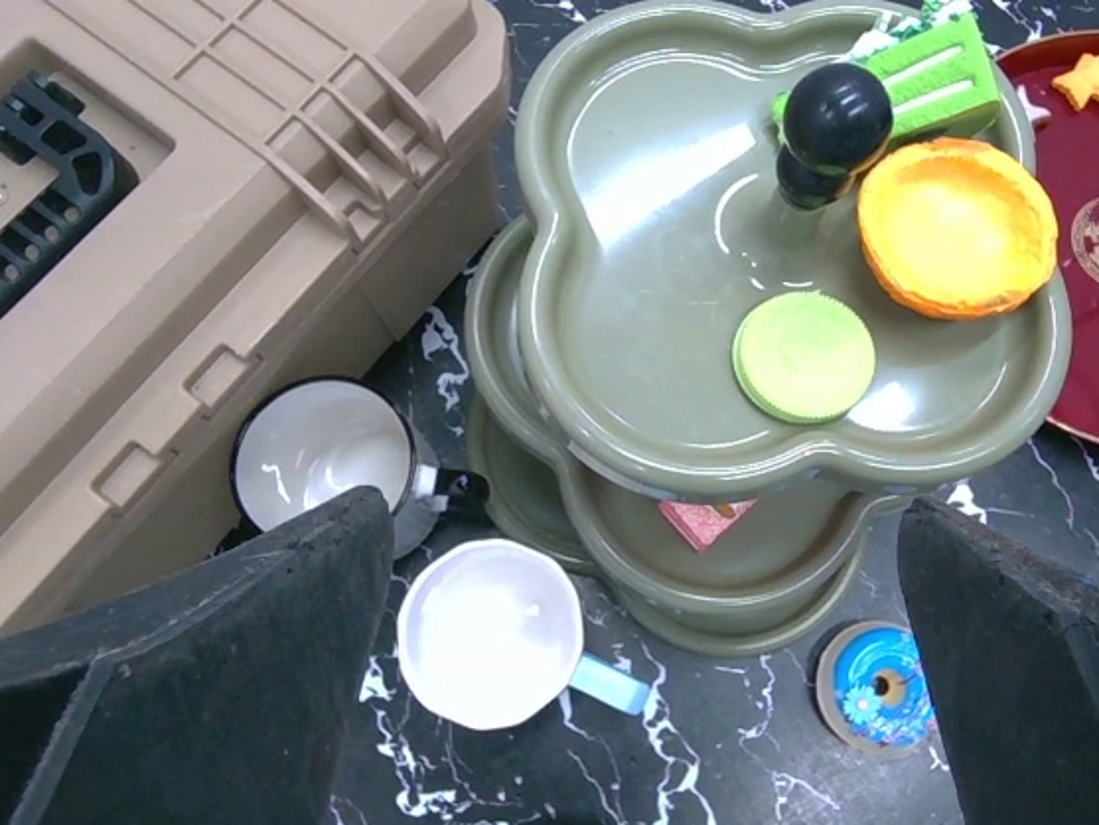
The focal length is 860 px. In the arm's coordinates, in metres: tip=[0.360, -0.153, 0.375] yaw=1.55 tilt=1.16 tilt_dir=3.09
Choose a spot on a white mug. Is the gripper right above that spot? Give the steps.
White mug: at (494, 658)
Spot straight below the gripper: (604, 606)
Gap right in the picture ≈ -0.050 m
Gap up in the picture ≈ -0.028 m
Picture right, in the arm's axes = (cos(yaw), sin(yaw)) = (cos(1.55), sin(1.55)) = (0.021, 1.000)
Picture up, in the arm's axes = (-sin(yaw), cos(yaw)) = (-1.000, 0.021)
Move = gap right · picture right + gap up · picture up = -0.050 · (0.021, 1.000) + (-0.028) · (-1.000, 0.021) = (0.027, -0.051) m
Target = tip + move = (0.360, -0.153) + (0.027, -0.051) = (0.387, -0.204) m
Length of the move = √(0.027² + (-0.051)²) = 0.058 m
Lined up (within 0.02 m)? 0.058 ≥ 0.02, so no
